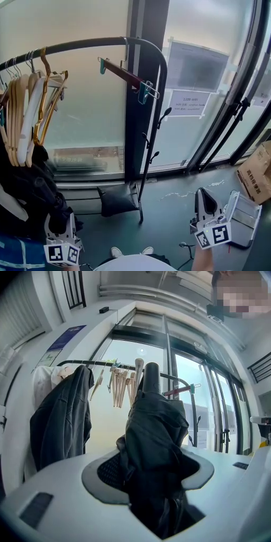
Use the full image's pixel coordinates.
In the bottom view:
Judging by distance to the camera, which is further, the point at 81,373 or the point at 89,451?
the point at 89,451

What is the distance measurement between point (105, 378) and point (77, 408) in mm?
613

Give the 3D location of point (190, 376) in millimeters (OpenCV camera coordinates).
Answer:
(749, -417, 899)

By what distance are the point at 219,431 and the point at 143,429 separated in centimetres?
120.8

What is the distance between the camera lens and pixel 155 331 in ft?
3.254

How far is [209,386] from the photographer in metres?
0.873

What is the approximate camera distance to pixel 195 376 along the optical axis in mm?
910

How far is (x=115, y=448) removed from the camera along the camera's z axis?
0.091 metres

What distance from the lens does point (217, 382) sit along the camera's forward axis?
0.885 meters

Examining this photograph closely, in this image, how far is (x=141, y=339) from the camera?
3.350 ft

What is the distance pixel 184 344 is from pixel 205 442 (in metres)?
1.538

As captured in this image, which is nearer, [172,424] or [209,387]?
[172,424]

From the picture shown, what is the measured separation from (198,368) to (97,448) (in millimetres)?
1670

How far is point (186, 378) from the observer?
88.1 cm

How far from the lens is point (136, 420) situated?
92 millimetres

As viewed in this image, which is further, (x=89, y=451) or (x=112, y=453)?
(x=89, y=451)

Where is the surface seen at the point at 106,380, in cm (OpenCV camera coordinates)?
(-29.1, -25.9, 76.7)

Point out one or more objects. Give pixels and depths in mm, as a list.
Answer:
- folded black umbrella (154, 435): 81 mm
